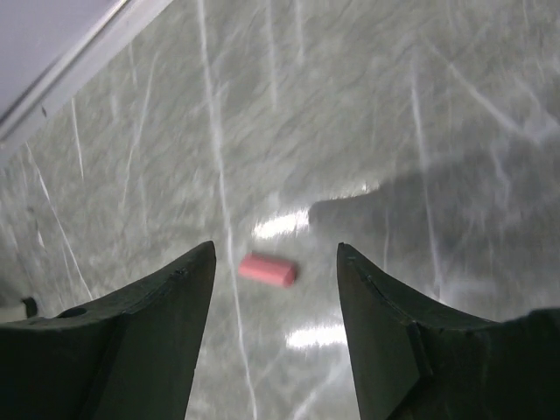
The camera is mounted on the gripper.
Nearer to camera: the surface at (381, 107), or the surface at (215, 206)?
=> The surface at (381, 107).
Nearer to camera: the surface at (396, 319), or the surface at (412, 94)?
=> The surface at (396, 319).
Nearer to camera: the surface at (487, 33), or the surface at (219, 388)?
=> The surface at (487, 33).
